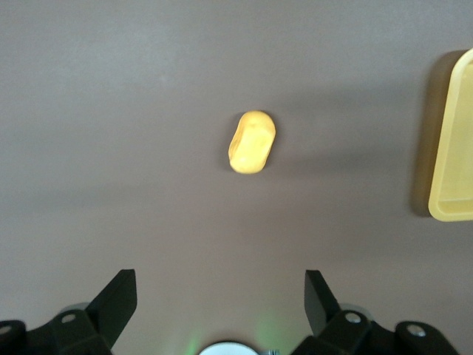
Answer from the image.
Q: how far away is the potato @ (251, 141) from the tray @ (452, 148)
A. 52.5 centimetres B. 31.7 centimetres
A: B
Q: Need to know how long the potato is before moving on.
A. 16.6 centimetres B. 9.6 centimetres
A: B
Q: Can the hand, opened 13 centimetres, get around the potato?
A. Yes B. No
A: A
